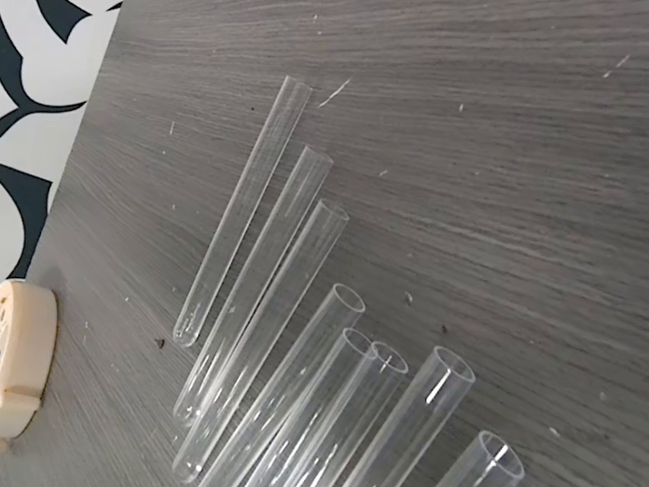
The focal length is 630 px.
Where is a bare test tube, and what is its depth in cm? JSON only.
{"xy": [291, 101], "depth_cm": 35.3}
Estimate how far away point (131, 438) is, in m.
0.388
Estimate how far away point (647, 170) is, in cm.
18.2
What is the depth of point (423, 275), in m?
0.239
